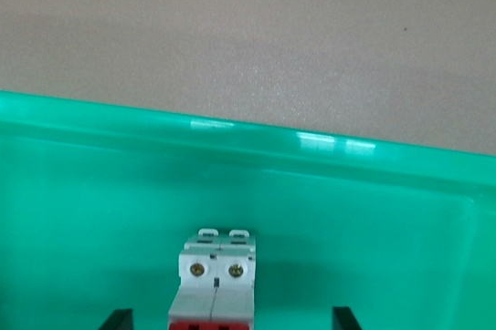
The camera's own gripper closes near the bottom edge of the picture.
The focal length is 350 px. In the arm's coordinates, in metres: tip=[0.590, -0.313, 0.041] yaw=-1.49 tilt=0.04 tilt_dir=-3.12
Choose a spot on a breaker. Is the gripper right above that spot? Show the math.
Breaker: at (213, 318)
Going straight down, the gripper lands at: (232, 315)
Gap right in the image ≈ -0.007 m
Gap up in the image ≈ 0.010 m
Image right, in the arm's axes = (cos(yaw), sin(yaw)) = (cos(-1.49), sin(-1.49)) = (0.081, -0.997)
Image up, in the arm's axes = (-sin(yaw), cos(yaw)) = (0.997, 0.081)
Move = gap right × image right + gap up × image up = -0.007 × (0.081, -0.997) + 0.010 × (0.997, 0.081) = (0.009, 0.008) m
Goal = tip + move = (0.590, -0.313) + (0.009, 0.008) = (0.599, -0.305) m
Length of the move = √(0.009² + 0.008²) = 0.012 m
Lined up (within 0.02 m)? 0.012 < 0.02, so yes
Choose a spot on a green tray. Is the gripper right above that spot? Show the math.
Green tray: at (373, 232)
Going straight down, the gripper lands at: (232, 315)
Gap right in the image ≈ 0.078 m
Gap up in the image ≈ 0.026 m
Image right, in the arm's axes = (cos(yaw), sin(yaw)) = (cos(-1.49), sin(-1.49)) = (0.081, -0.997)
Image up, in the arm's axes = (-sin(yaw), cos(yaw)) = (0.997, 0.081)
Move = gap right × image right + gap up × image up = 0.078 × (0.081, -0.997) + 0.026 × (0.997, 0.081) = (0.032, -0.076) m
Goal = tip + move = (0.590, -0.313) + (0.032, -0.076) = (0.622, -0.389) m
Length of the move = √(0.032² + (-0.076)²) = 0.082 m
Lined up (within 0.02 m)? 0.082 ≥ 0.02, so no
